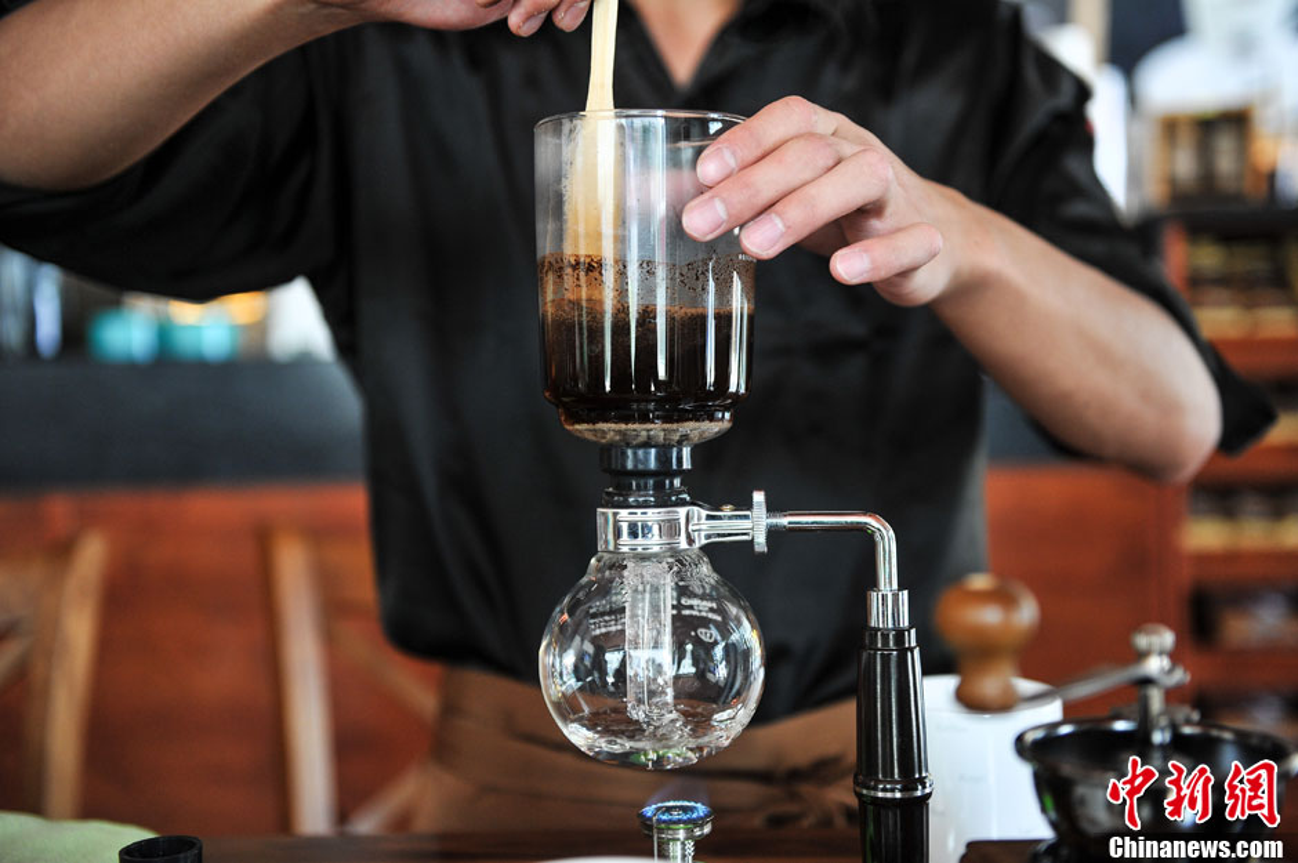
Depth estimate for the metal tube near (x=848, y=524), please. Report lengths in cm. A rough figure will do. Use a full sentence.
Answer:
The depth of the metal tube near (x=848, y=524) is 88 cm.
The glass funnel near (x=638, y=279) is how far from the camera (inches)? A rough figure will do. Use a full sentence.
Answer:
The glass funnel near (x=638, y=279) lies at roughly 33 in from the camera.
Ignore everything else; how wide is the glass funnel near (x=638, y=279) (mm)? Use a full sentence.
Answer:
The glass funnel near (x=638, y=279) has a width of 89 mm.
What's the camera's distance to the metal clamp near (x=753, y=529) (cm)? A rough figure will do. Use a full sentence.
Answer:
Seen from the camera, the metal clamp near (x=753, y=529) lies at a depth of 88 cm.
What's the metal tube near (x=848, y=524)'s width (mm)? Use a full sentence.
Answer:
To grasp the metal tube near (x=848, y=524), the gripper must open about 8 mm.
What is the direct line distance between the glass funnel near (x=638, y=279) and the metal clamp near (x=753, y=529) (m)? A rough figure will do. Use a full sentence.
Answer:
The distance separating the glass funnel near (x=638, y=279) and the metal clamp near (x=753, y=529) is roughly 0.12 m.
